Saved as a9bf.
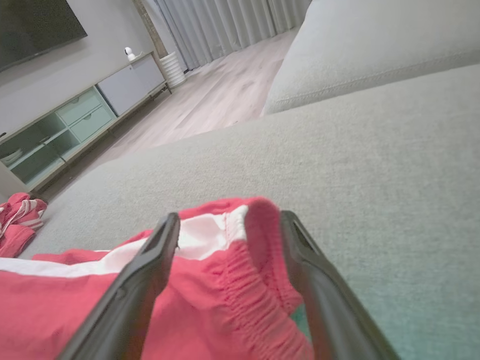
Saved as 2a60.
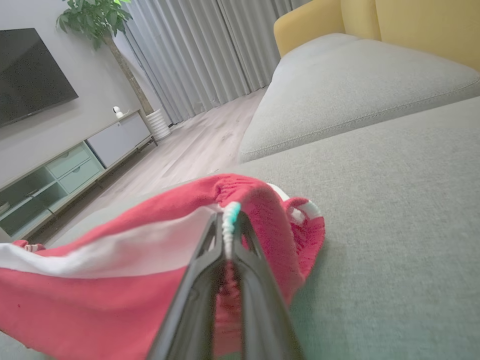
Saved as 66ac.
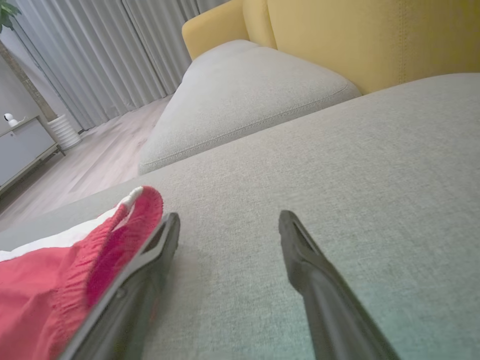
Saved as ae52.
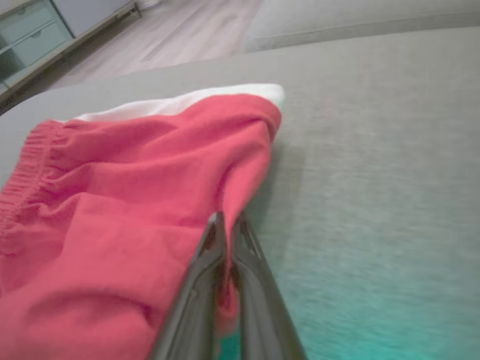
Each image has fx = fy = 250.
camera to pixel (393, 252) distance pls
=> 9.8cm.
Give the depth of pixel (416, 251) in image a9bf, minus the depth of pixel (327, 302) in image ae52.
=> 4.2cm.
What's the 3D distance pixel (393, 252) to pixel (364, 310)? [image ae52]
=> 2.6cm.
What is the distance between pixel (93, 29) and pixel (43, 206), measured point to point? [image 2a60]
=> 222.4cm.
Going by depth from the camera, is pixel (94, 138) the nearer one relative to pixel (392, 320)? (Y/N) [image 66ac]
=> N.
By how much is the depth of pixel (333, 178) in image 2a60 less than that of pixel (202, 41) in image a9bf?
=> 332.1cm.
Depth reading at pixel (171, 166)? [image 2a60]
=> 207.2cm.
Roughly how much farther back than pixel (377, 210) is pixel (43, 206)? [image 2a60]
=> 158.6cm.
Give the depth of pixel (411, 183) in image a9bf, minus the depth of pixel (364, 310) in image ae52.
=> 8.2cm.
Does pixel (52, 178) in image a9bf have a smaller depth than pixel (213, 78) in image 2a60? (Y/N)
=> Y.
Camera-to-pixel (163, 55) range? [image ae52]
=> 158.6cm.
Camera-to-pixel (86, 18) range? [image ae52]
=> 199.4cm.
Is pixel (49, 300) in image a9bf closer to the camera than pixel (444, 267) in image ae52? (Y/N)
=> N.
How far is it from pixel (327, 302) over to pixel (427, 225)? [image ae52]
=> 5.3cm.
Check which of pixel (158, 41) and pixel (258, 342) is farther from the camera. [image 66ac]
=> Pixel (158, 41).
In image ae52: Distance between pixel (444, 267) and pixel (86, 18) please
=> 268.5cm.
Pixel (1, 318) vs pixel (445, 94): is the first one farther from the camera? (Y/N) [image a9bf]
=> N.
